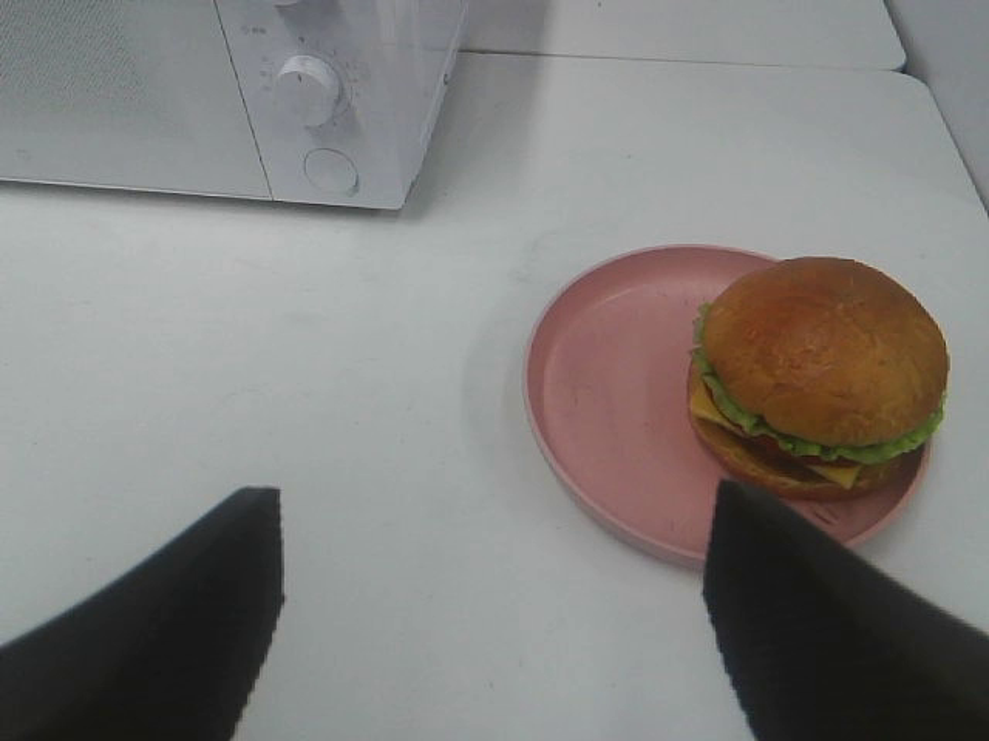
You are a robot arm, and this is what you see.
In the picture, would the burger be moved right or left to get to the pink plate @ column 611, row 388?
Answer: Left.
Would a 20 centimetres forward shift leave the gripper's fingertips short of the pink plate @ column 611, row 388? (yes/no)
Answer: Yes.
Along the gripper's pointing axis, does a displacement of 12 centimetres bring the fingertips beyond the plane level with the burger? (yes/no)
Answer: No.
